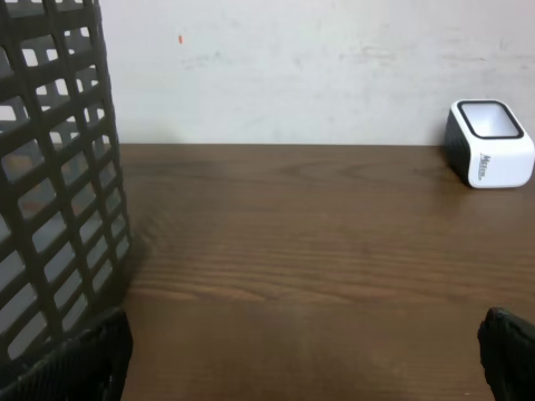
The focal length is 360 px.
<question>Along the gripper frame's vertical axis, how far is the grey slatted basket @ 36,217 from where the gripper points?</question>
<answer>down: 2.1 cm</answer>
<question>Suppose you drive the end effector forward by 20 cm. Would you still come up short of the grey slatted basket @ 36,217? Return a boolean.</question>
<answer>false</answer>
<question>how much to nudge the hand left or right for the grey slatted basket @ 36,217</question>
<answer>left: 14.3 cm</answer>
